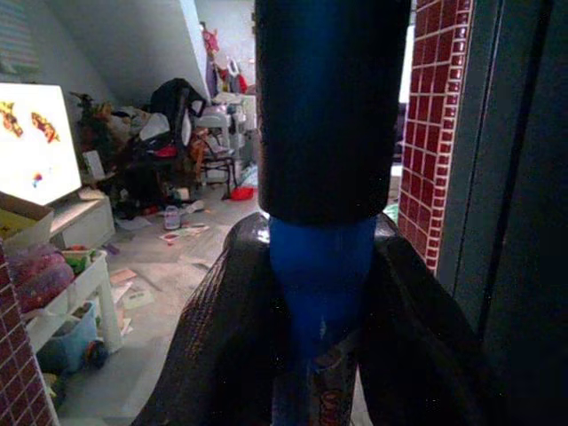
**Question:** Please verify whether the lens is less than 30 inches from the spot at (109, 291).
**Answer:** No.

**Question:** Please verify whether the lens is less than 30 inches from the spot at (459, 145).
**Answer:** Yes.

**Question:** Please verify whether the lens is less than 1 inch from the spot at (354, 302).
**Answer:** No.

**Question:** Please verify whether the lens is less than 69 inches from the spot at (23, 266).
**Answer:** Yes.

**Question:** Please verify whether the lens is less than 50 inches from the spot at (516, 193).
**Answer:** Yes.

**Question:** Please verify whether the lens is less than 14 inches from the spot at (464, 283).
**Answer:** No.

